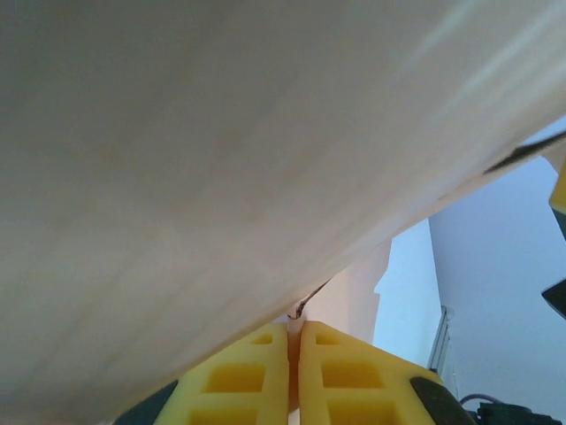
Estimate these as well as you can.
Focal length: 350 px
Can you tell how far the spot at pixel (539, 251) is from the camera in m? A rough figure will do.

The spot at pixel (539, 251) is at a depth of 0.67 metres.

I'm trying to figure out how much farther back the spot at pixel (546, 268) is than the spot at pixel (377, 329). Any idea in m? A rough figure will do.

The extra depth of the spot at pixel (546, 268) over the spot at pixel (377, 329) is 0.28 metres.

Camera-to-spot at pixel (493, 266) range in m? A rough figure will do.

The camera sees the spot at pixel (493, 266) at a depth of 0.72 metres.

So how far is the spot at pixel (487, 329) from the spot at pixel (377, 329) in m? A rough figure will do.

The 3D distance between the spot at pixel (487, 329) and the spot at pixel (377, 329) comes to 0.52 metres.

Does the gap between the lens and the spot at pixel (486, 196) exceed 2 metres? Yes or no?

no

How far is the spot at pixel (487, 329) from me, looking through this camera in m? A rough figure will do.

From the viewpoint of this photo, the spot at pixel (487, 329) is 0.75 metres away.

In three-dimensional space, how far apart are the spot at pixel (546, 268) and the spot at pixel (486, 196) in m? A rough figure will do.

A straight line from the spot at pixel (546, 268) to the spot at pixel (486, 196) would be 0.18 metres long.

